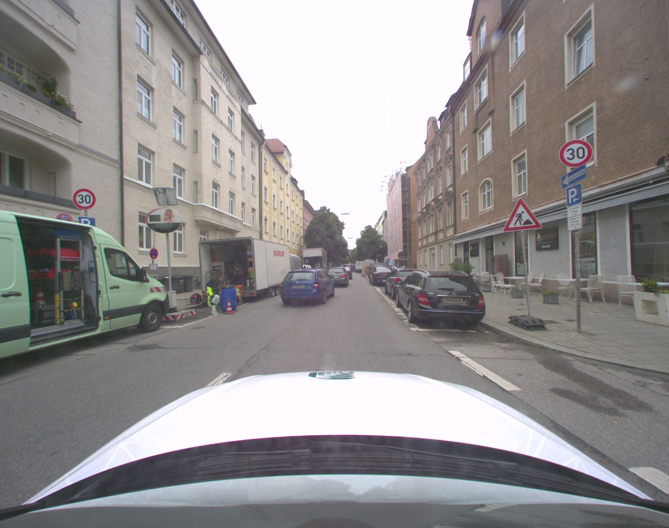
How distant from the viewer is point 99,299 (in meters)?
5.68

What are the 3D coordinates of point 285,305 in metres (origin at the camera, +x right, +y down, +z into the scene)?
(-1.90, 1.62, 10.87)

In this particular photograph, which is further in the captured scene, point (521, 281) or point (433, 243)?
point (433, 243)

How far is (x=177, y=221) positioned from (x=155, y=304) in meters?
2.90

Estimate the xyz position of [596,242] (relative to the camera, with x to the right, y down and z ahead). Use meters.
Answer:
(8.98, -0.71, 9.78)

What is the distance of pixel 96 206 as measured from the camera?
783 centimetres

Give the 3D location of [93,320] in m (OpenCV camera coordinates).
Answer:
(-5.00, 1.16, 5.67)

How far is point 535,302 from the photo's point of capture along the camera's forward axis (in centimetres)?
1012

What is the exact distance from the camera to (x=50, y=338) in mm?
4799

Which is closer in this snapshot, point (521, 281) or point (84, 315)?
point (84, 315)

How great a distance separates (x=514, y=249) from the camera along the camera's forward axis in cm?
1489

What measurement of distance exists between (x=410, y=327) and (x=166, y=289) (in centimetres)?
646

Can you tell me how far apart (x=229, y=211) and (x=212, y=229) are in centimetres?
234

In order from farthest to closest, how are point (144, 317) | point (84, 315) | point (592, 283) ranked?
point (592, 283), point (144, 317), point (84, 315)

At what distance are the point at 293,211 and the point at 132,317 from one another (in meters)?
45.1

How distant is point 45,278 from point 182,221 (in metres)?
4.09

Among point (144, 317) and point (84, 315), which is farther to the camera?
point (144, 317)

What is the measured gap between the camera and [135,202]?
14.1 m

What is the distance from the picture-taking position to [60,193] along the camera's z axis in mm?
10964

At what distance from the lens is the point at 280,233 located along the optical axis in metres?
41.4

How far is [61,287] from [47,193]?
9183 mm

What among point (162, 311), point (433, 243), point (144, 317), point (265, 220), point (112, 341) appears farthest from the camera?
point (265, 220)

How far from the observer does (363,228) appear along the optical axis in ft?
235
